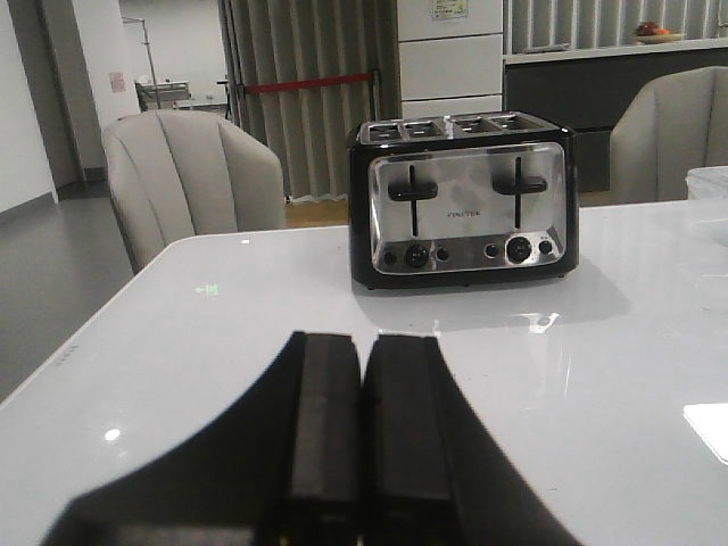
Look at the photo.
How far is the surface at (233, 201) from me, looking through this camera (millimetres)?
1611 mm
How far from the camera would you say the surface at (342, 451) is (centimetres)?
8.3 cm
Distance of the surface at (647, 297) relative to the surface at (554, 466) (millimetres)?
300 mm
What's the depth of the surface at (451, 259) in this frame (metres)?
0.628 m
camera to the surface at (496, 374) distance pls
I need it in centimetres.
47.3 cm
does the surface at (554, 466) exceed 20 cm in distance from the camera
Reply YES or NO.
YES
